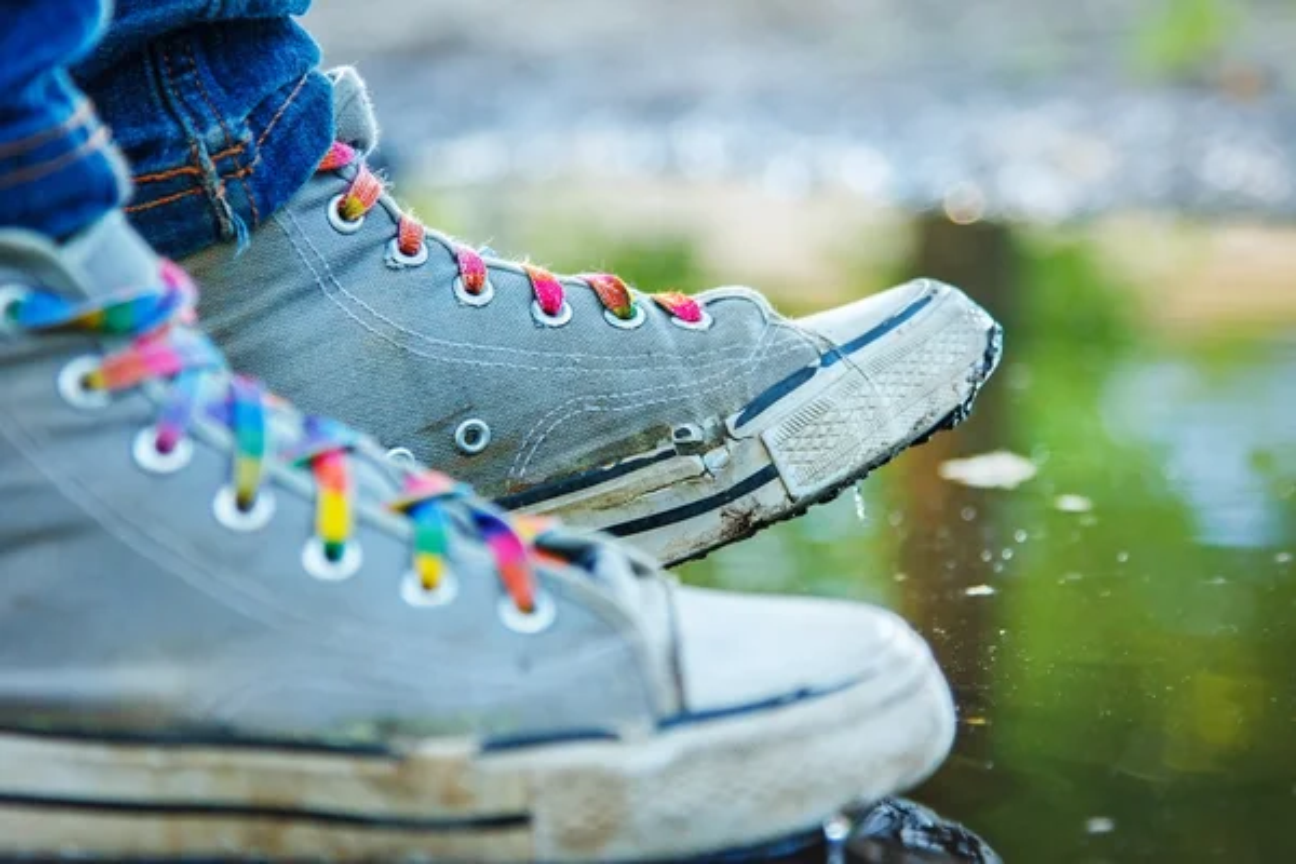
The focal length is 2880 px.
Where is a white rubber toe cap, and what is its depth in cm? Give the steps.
Location: (789, 649)
Opposite edges: (681, 646), (929, 653)
Apparent size = sqrt((929 - 681)^2 + (653 - 646)^2) = 248 px
Real size ≈ 5.3 cm
Distance = focal length * real size / apparent size = 2880 * 5.3 / 248 = 61.5 cm
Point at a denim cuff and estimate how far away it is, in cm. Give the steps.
Location: (217, 128)
Opposite edges: (135, 223), (303, 31)
Apparent size = sqrt((303 - 135)^2 + (223 - 31)^2) = 255 px
Real size ≈ 6.7 cm
Distance = focal length * real size / apparent size = 2880 * 6.7 / 255 = 75.7 cm
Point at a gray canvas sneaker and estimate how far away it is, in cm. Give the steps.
Location: (582, 363)
Opposite edges: (199, 279), (951, 422)
Apparent size = sqrt((951 - 199)^2 + (422 - 279)^2) = 765 px
Real size ≈ 21.2 cm
Distance = focal length * real size / apparent size = 2880 * 21.2 / 765 = 79.8 cm
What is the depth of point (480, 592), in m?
0.615
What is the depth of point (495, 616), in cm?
61.3
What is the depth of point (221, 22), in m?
0.758
